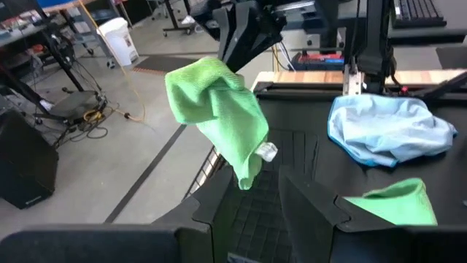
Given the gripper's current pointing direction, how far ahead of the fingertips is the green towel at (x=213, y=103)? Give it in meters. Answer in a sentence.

The along-axis distance from the fingertips to the green towel at (x=213, y=103) works out to 0.140 m.

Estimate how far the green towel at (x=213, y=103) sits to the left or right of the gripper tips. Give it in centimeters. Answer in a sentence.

The lateral shift required before the jaws line up with the green towel at (x=213, y=103) is 3.3 cm to the left.

